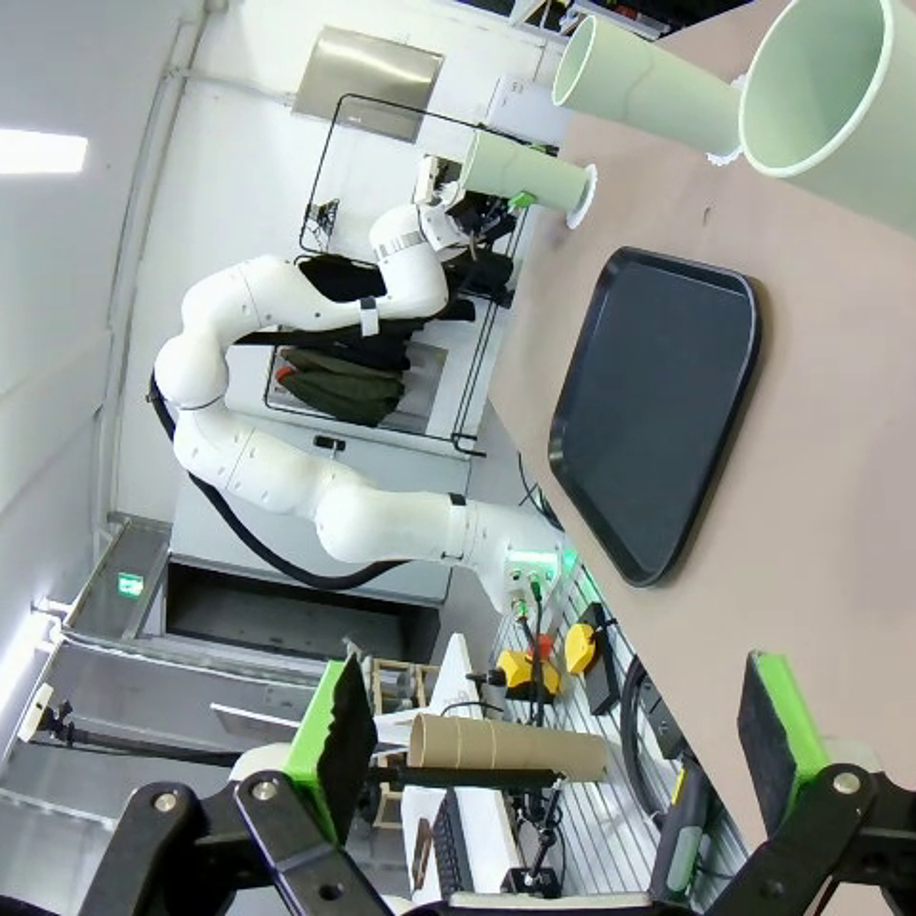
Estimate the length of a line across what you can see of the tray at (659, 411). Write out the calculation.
Real size ≈ 26.5 cm
Edge pixels: (604, 548), (696, 265)
Size in pixels = √((696 − 604)² + (548 − 265)²) = 298 px
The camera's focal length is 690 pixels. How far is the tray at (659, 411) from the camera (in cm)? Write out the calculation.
Depth = focal length × real size / size in pixels = 690 × 26.5 / 298 = 61.4 cm
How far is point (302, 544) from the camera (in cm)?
444.2
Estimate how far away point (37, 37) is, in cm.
171.9
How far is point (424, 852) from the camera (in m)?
1.296
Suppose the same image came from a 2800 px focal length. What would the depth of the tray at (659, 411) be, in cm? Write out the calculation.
Depth = focal length × real size / size in pixels = 2800 × 26.5 / 298 = 249.0 cm
